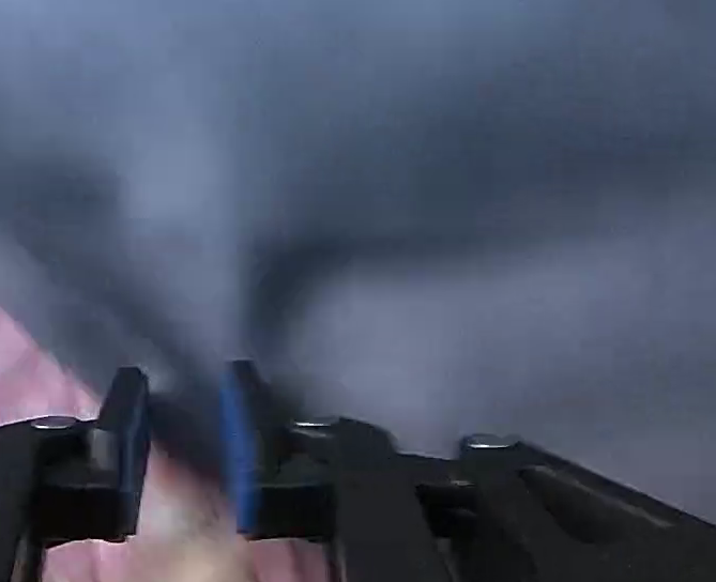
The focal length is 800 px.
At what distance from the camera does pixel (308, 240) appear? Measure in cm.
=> Approximately 15.4 cm.
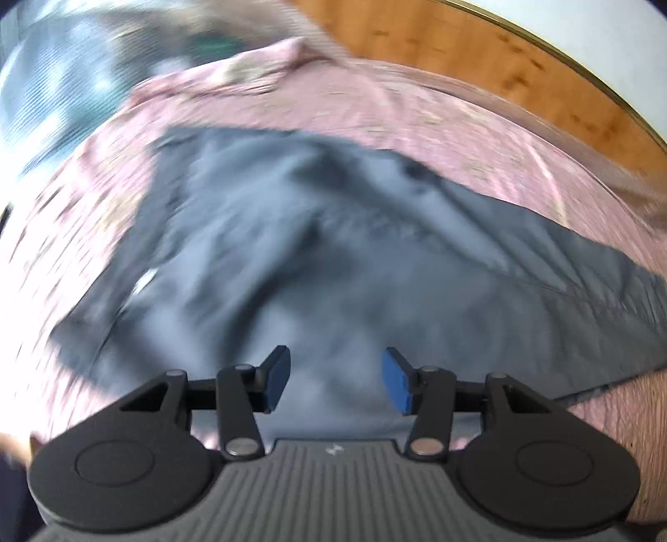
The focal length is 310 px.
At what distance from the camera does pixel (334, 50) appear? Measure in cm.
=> Approximately 49.7 cm.
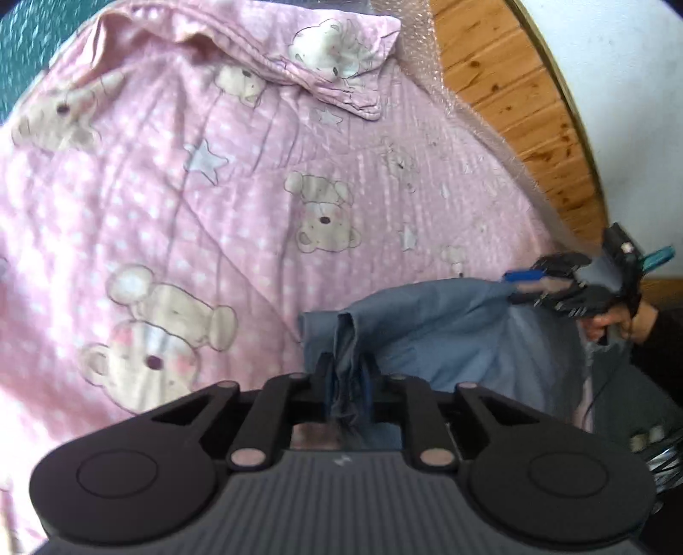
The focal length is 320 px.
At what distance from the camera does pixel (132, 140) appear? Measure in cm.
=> Approximately 12.6 cm.
